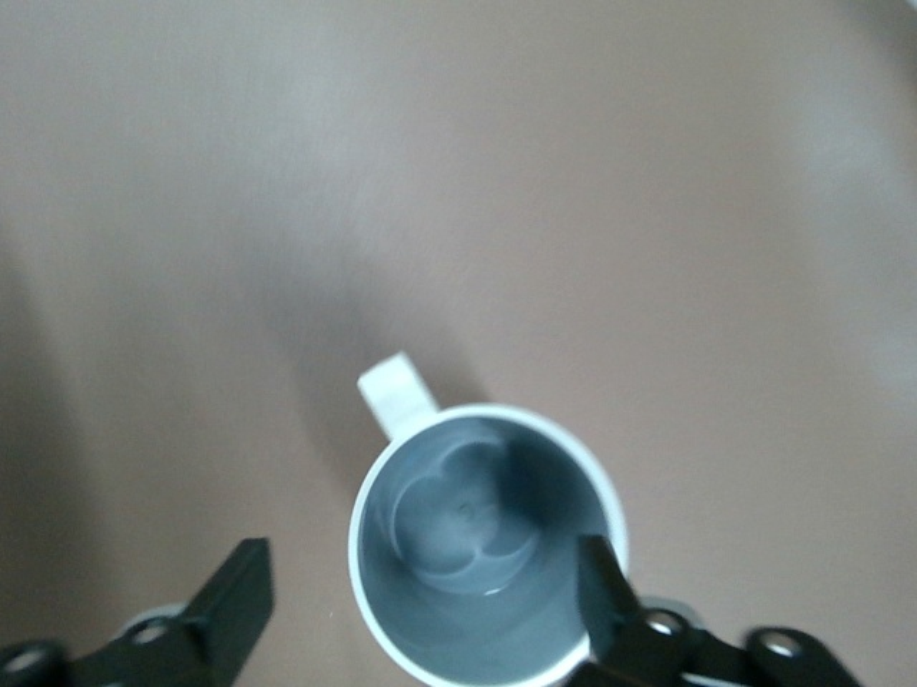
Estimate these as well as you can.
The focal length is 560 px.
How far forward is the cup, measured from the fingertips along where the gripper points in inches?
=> 3.6in.
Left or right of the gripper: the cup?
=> Right.
